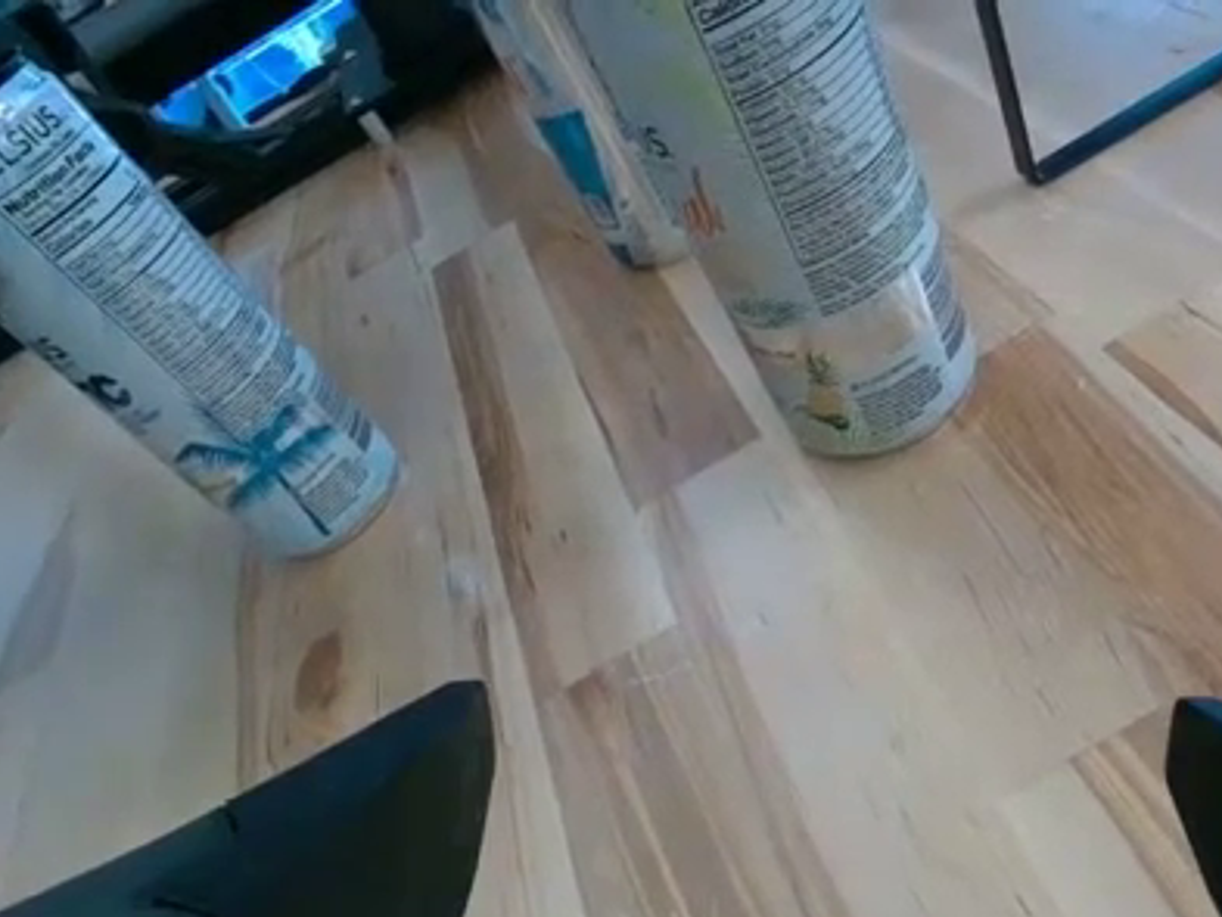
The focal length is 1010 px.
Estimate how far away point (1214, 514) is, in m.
0.221
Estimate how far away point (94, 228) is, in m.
0.267
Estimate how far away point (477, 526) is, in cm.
32.6
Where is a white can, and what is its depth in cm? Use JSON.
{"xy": [4, 181], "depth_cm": 25.0}
